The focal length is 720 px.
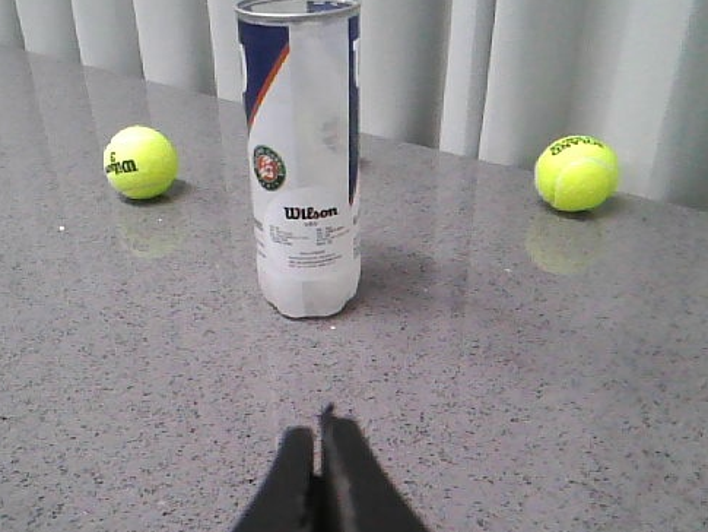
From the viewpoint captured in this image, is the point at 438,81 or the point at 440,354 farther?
the point at 438,81

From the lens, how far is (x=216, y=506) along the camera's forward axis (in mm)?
363

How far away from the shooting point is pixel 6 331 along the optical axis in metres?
0.494

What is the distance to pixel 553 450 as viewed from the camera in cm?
40.2

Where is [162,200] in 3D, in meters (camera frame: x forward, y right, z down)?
(0.682, -0.184, -0.062)

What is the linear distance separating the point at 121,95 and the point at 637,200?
0.668 meters

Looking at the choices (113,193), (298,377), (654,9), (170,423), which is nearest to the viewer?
(170,423)

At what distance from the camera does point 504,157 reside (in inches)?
29.88

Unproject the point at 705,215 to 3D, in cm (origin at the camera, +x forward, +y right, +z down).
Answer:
(65.3, 30.5, -4.3)

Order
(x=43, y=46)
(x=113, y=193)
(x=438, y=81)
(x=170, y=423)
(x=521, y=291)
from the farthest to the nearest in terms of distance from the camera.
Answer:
1. (x=43, y=46)
2. (x=438, y=81)
3. (x=113, y=193)
4. (x=521, y=291)
5. (x=170, y=423)

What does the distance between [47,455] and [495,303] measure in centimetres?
31.7

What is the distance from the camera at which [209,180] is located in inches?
28.49

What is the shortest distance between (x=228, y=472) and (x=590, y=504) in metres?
0.187

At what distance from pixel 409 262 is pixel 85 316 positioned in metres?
0.252

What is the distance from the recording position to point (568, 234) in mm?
624

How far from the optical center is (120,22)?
1.027m

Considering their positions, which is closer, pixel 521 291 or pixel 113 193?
pixel 521 291

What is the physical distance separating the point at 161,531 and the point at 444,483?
0.146 m

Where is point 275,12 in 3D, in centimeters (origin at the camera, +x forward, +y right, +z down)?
(43.8, -4.8, -15.3)

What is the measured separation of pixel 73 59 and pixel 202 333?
0.808 meters

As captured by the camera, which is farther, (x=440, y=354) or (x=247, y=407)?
(x=440, y=354)

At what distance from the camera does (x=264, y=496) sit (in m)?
0.088

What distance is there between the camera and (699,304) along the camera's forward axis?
1.740 feet
